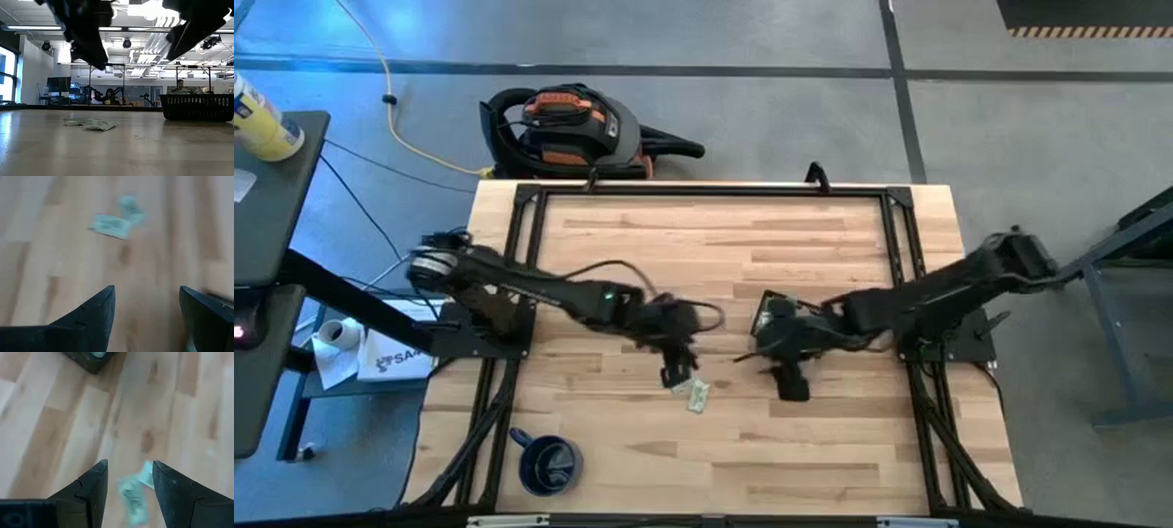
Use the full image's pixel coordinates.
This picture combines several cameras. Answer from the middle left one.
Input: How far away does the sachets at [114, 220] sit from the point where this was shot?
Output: 10.5 inches or so.
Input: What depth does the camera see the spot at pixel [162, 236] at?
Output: 9.8 inches, roughly.
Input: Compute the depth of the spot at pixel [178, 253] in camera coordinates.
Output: Somewhere near 9.4 inches.
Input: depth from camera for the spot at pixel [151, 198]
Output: The spot at pixel [151, 198] sits about 10.8 inches away.
